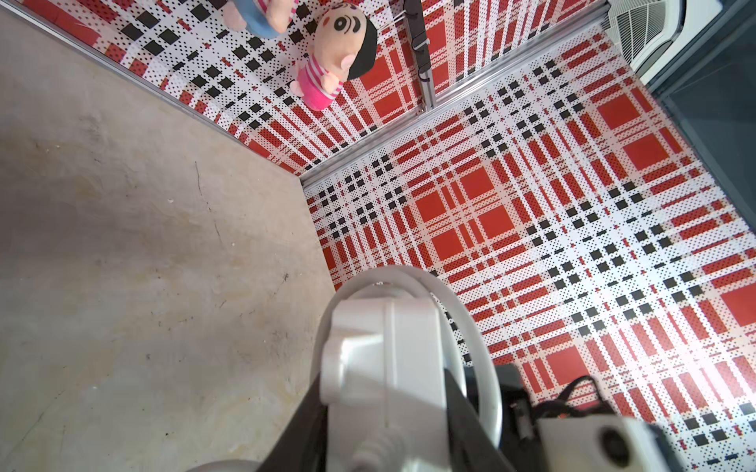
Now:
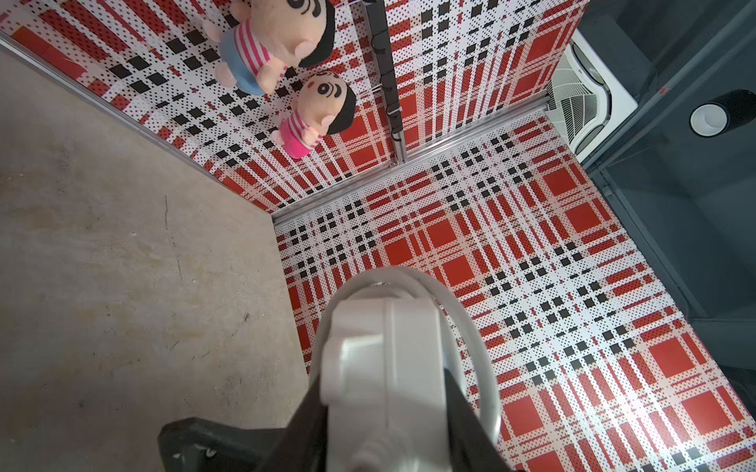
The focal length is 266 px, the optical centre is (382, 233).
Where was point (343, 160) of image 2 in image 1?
[366, 112]
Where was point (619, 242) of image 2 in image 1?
[691, 177]
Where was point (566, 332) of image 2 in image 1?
[619, 280]
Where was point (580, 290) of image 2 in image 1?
[638, 235]
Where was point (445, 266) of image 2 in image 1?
[481, 218]
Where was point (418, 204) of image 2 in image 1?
[450, 153]
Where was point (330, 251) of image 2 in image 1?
[360, 211]
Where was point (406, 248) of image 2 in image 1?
[439, 202]
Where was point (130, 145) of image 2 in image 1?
[154, 112]
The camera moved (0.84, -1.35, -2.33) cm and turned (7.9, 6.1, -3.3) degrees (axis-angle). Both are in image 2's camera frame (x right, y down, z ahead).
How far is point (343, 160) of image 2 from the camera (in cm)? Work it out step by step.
Match in image 1: (366, 112)
Lens distortion: small
With the camera's turn undone = (366, 112) rotated by (-7.9, -6.1, 3.3) degrees = (345, 151)
Parallax in y = 151 - 160 = -9 px, too small to triangulate
Depth: about 79.1 cm
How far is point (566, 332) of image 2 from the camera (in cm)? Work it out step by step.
Match in image 1: (619, 280)
Lens distortion: small
With the camera's turn undone = (619, 280) rotated by (-7.9, -6.1, 3.3) degrees = (576, 326)
Parallax in x = 576 - 566 = 10 px
Pixels from centre = 576 - 382 = 194 px
Depth = (focal length * move right - pixels from centre * move ahead) / parallax = (266 * 0.84 - 194 * (-2.33)) / 10 = (223.44 - (-452.02)) / 10 = 675.46 / 10 = 67.5 cm
